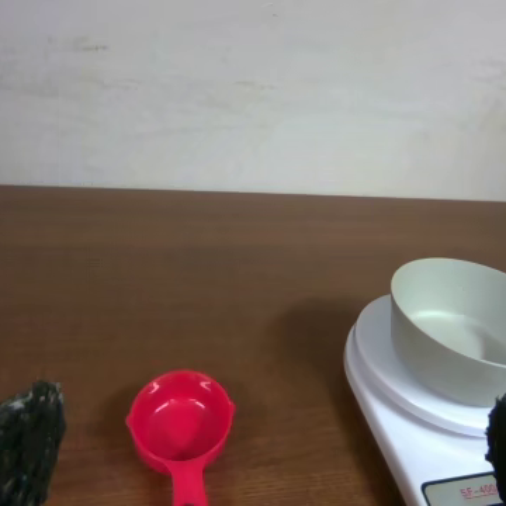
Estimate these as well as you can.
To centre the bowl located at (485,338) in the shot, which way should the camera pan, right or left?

right

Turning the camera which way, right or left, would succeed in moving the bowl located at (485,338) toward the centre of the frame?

right

